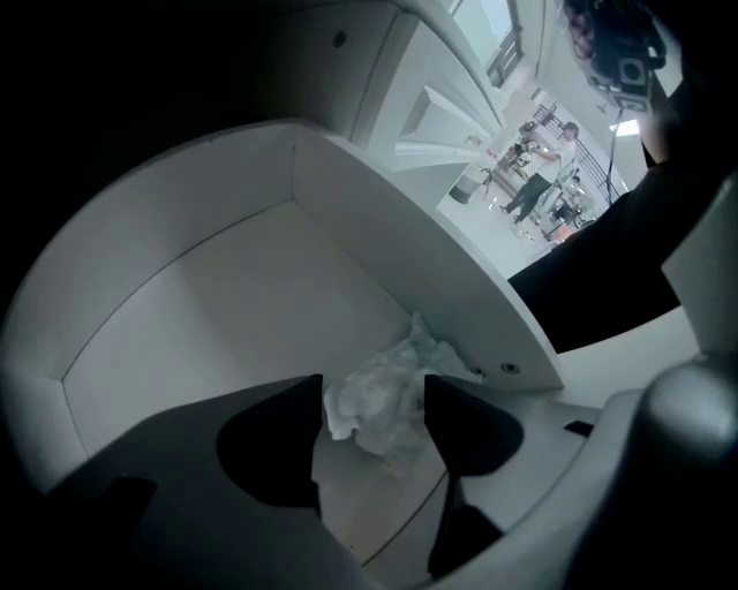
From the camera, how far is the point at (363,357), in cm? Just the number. 11.7
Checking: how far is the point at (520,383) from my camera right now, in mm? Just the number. 95
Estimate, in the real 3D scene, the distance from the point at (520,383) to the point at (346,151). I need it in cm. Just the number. 19.7
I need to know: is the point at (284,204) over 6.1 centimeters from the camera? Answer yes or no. yes
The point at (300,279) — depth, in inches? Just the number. 4.9
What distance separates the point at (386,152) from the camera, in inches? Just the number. 5.4
